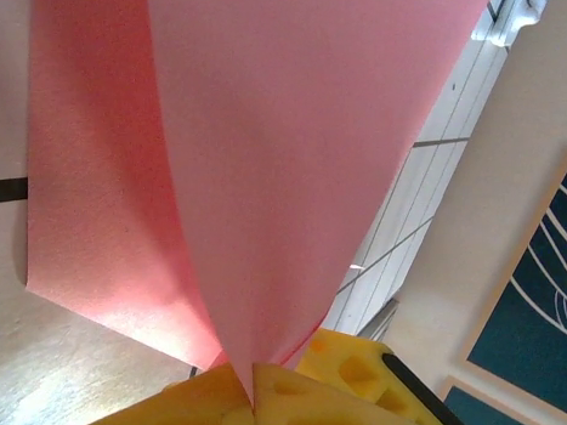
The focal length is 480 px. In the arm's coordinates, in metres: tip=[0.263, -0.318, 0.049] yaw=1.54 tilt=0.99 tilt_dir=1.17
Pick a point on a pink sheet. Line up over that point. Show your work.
Pink sheet: at (254, 72)
Spot straight below the gripper: (110, 293)
Gap right in the picture ≈ 0.048 m
Gap up in the picture ≈ 0.035 m
Picture right, in the arm's axes = (cos(yaw), sin(yaw)) = (cos(1.54), sin(1.54)) = (0.031, 1.000)
Picture up, in the arm's axes = (-sin(yaw), cos(yaw)) = (-1.000, 0.031)
Move = gap right × picture right + gap up × picture up = 0.048 × (0.031, 1.000) + 0.035 × (-1.000, 0.031) = (-0.034, 0.049) m
Target = tip + move = (0.263, -0.318) + (-0.034, 0.049) = (0.229, -0.269) m
Distance to move = √((-0.034)² + 0.049²) = 0.060 m
Lined up already (within 0.02 m)? 0.060 ≥ 0.02, so no
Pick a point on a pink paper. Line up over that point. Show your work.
Pink paper: at (108, 253)
Spot straight below the gripper: (110, 293)
Gap right in the picture ≈ 0.003 m
Gap up in the picture ≈ 0.011 m
Picture right, in the arm's axes = (cos(yaw), sin(yaw)) = (cos(1.54), sin(1.54)) = (0.031, 1.000)
Picture up, in the arm's axes = (-sin(yaw), cos(yaw)) = (-1.000, 0.031)
Move = gap right × picture right + gap up × picture up = 0.003 × (0.031, 1.000) + 0.011 × (-1.000, 0.031) = (-0.011, 0.003) m
Target = tip + move = (0.263, -0.318) + (-0.011, 0.003) = (0.252, -0.315) m
Distance to move = √((-0.011)² + 0.003²) = 0.011 m
Lined up already (within 0.02 m)? 0.011 < 0.02, so yes
